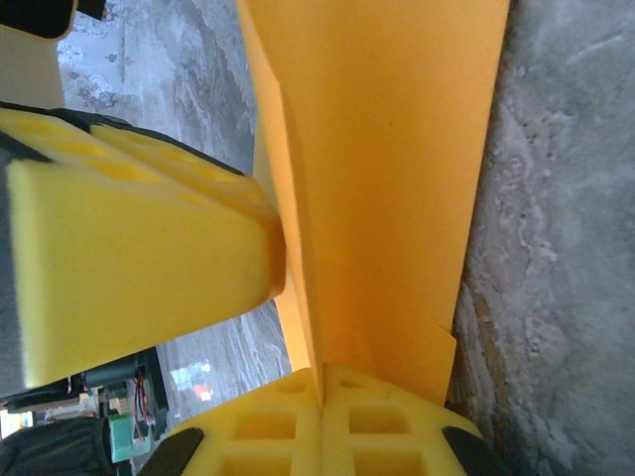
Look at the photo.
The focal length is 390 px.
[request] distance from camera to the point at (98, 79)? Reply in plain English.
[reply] Measured from the camera, the point at (98, 79) is 53 cm away.
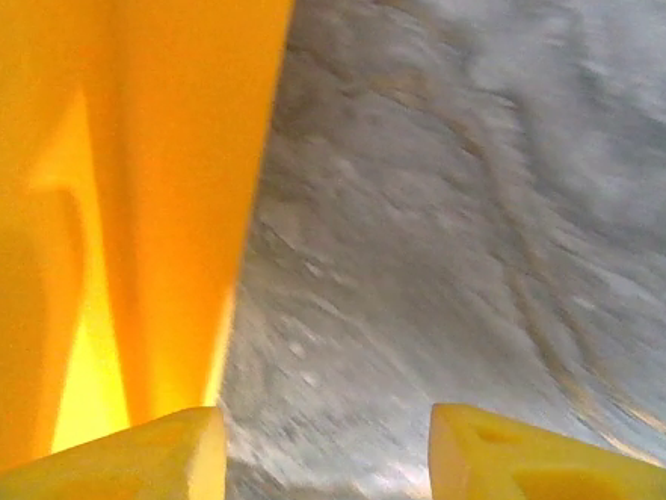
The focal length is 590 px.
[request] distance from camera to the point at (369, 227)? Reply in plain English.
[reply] Measured from the camera, the point at (369, 227) is 11 cm away.
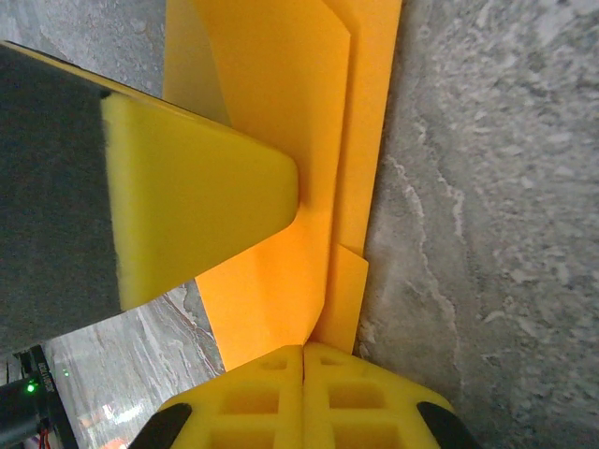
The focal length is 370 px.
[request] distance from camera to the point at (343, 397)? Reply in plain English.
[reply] Measured from the camera, the point at (343, 397) is 7 cm away.
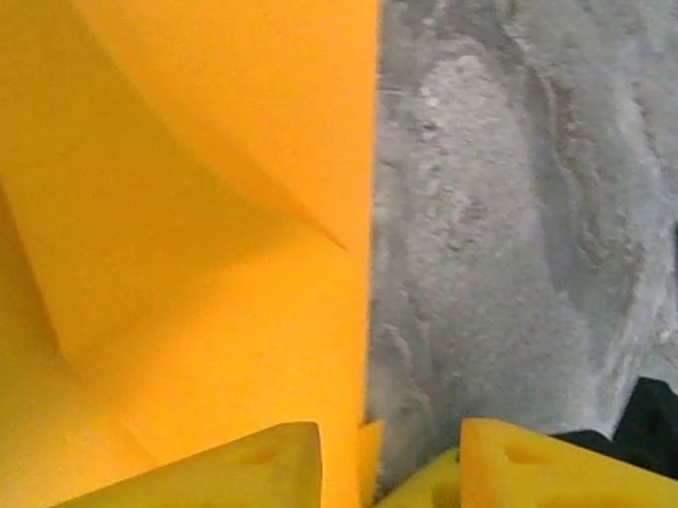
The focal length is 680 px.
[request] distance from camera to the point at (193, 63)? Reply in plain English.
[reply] Measured from the camera, the point at (193, 63) is 10 cm away.
